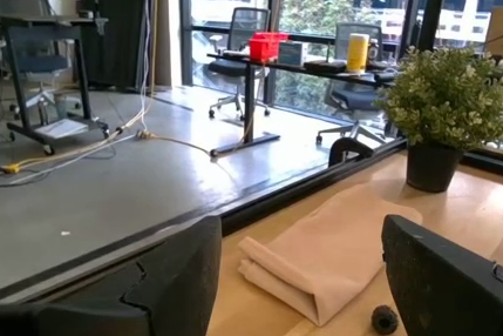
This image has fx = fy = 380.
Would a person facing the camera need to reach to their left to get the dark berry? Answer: yes
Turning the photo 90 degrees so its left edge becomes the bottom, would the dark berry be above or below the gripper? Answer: above
